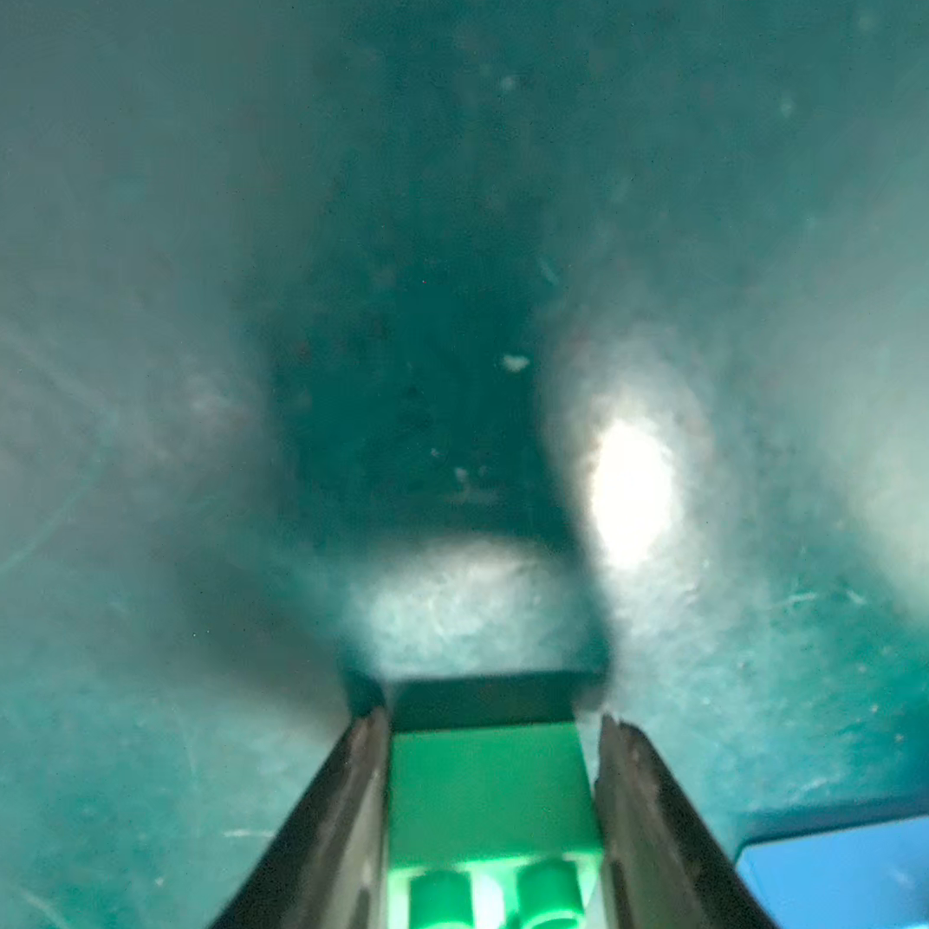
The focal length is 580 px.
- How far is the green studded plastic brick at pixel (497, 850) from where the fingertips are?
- Approx. 1.8cm.
